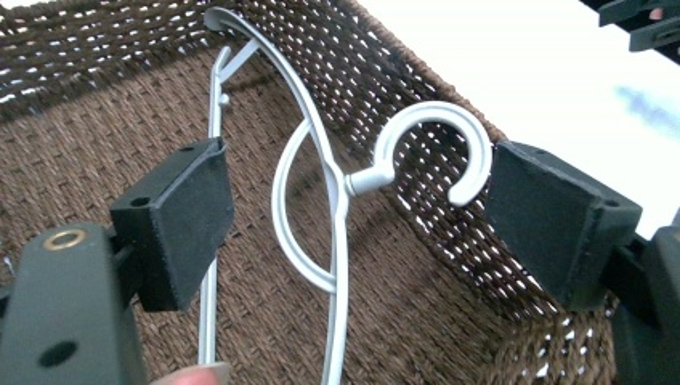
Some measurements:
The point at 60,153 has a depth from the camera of 249 millimetres.
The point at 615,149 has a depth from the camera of 406 millimetres.
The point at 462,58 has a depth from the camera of 423 millimetres.
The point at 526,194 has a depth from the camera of 92 millimetres.
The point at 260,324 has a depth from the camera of 224 millimetres.
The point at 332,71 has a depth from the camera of 275 millimetres.
